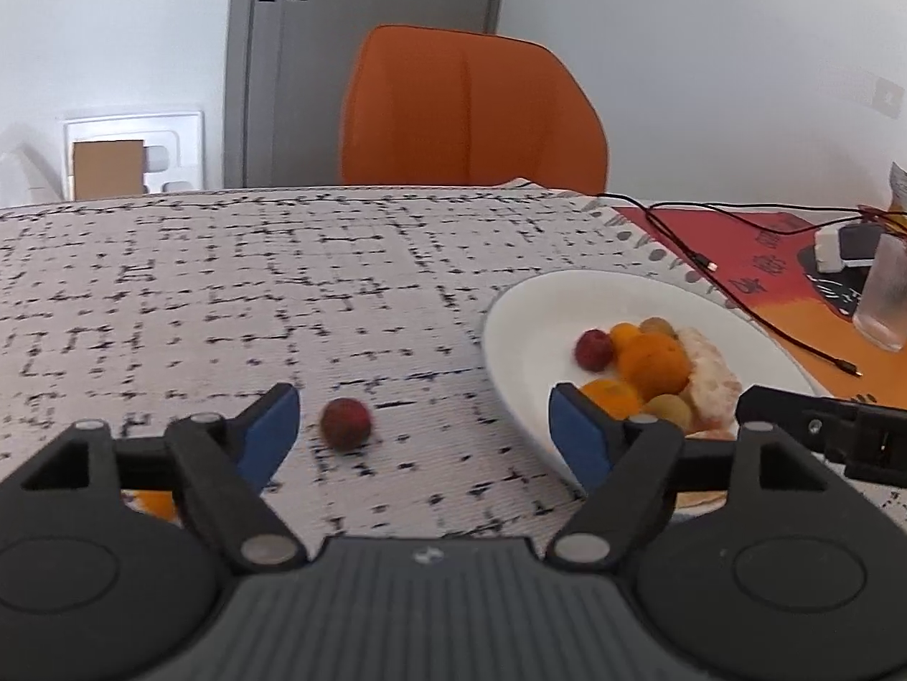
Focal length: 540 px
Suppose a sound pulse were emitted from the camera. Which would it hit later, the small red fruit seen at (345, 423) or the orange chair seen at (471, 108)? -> The orange chair.
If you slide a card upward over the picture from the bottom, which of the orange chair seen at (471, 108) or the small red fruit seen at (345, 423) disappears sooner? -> The small red fruit.
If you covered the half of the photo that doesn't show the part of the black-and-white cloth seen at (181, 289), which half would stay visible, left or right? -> Left.
